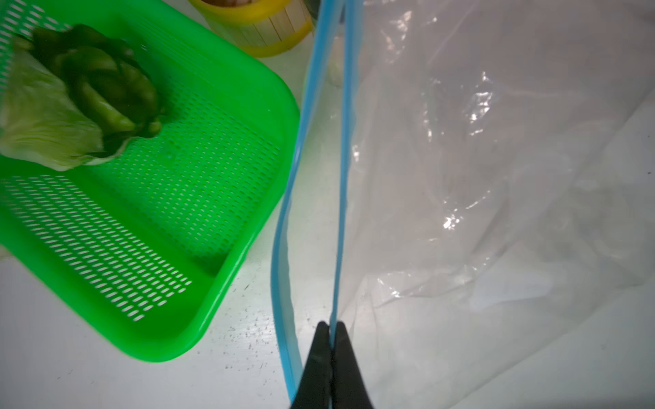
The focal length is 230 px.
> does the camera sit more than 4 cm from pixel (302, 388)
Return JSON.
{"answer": true}
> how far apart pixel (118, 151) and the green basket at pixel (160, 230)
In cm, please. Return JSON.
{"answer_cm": 10.9}
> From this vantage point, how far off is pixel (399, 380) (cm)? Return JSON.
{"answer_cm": 26.1}
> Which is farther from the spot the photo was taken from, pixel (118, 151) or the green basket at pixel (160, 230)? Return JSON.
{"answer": "green basket at pixel (160, 230)"}
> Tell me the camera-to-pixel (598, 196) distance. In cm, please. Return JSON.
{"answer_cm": 23.4}
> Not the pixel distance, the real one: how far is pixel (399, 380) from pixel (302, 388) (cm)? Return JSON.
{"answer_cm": 25.8}
